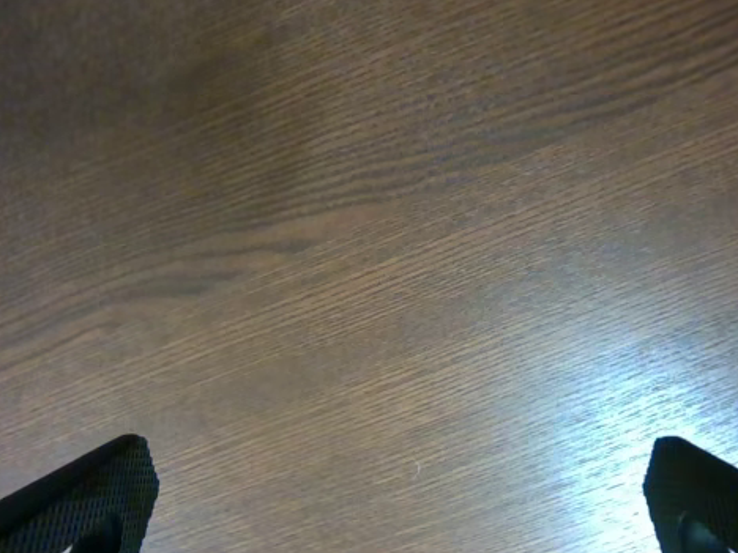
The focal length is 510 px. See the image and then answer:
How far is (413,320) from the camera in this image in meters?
0.238

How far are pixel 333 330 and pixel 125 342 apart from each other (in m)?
0.099

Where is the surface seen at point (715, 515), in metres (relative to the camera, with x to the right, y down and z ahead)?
(0.051, 0.035, 0.072)

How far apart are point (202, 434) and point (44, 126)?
160 millimetres

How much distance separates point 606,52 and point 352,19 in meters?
0.113

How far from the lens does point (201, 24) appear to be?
0.229 meters

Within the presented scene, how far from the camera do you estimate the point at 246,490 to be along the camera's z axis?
25.3 centimetres

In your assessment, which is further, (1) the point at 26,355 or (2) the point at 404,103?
(1) the point at 26,355

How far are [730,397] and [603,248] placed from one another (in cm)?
9.6

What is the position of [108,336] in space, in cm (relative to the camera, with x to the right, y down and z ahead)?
(-12.3, 2.8, 24.8)

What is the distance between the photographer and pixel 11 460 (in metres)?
0.259

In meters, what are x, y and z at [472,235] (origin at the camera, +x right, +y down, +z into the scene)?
(0.047, -0.019, 0.231)

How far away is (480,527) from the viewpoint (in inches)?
9.72

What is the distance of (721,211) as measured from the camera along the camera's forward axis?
0.731 ft

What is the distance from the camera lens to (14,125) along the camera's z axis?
0.240 metres

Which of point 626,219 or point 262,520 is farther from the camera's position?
point 262,520

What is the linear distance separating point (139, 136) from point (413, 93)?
0.125 meters

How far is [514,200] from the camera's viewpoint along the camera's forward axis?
228mm

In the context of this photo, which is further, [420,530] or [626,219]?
[420,530]

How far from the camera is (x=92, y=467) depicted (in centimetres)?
8.0
